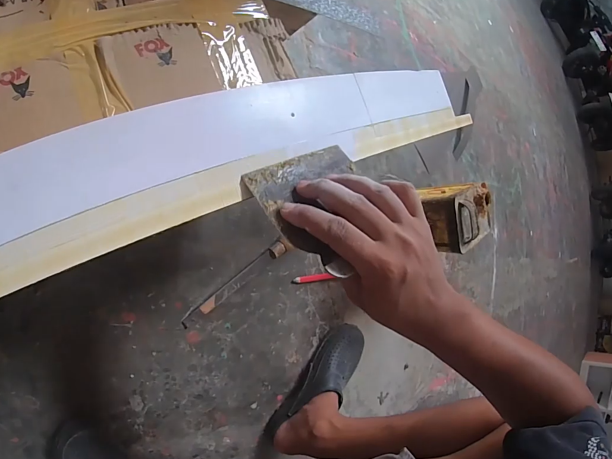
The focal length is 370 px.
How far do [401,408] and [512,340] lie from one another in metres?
0.73

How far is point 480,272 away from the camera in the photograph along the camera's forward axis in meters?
1.20

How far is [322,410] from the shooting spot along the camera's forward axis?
0.58 m

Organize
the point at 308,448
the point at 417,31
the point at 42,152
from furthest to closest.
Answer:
1. the point at 417,31
2. the point at 308,448
3. the point at 42,152

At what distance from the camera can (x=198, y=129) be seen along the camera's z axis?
0.949 ft

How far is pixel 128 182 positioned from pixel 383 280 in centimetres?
20.5

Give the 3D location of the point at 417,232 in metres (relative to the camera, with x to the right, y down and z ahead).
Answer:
(0.091, 0.001, 0.287)

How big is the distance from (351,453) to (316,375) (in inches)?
7.26

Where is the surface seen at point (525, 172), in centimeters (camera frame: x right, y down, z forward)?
(115.7, -30.5, 163.9)

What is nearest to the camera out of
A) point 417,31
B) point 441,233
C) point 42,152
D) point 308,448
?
point 42,152

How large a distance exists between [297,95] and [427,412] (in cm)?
47.2

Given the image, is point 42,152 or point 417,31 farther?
point 417,31

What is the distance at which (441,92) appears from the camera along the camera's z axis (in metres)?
0.53

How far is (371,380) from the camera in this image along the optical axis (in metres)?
0.83

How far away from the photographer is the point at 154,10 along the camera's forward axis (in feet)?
0.94

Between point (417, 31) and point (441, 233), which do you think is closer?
point (441, 233)

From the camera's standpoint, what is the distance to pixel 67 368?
425 millimetres

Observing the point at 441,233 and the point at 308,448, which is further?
the point at 441,233

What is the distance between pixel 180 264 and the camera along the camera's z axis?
0.55m

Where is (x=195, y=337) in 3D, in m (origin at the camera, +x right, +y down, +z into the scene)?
(-0.176, 0.176, 0.557)

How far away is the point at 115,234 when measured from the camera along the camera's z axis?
0.24m

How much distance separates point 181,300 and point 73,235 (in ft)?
1.14

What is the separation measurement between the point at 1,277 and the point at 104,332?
1.061ft
